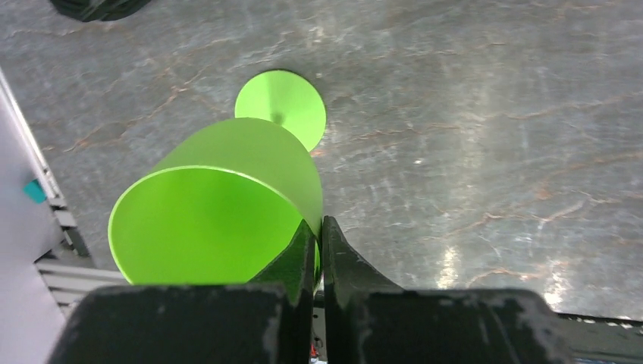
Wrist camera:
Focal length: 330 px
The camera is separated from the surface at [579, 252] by 290 mm.
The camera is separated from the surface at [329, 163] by 286 mm.
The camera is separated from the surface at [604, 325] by 324 mm.
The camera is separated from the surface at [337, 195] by 300 mm.
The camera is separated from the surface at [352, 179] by 289 mm.
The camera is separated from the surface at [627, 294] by 303 mm.
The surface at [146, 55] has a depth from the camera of 264 mm.
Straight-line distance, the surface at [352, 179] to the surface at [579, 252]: 213 mm.
